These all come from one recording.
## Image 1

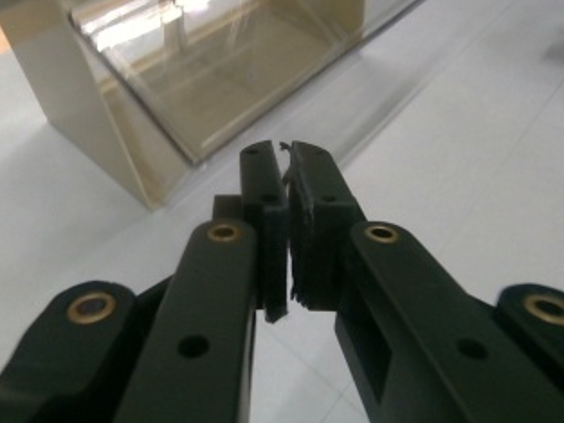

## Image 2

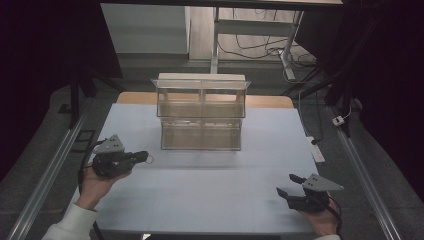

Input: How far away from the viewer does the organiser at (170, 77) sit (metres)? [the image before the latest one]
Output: 0.328
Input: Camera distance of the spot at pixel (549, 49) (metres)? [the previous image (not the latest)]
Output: 0.434
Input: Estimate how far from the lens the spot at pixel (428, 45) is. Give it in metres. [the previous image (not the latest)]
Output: 0.410
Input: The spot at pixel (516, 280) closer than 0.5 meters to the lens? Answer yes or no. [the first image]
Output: Yes.
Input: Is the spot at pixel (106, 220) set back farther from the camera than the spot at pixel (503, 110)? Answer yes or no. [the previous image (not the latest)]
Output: No.
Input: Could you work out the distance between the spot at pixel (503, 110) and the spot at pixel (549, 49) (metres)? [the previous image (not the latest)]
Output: 0.136
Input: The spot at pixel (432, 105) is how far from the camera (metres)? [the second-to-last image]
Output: 0.356
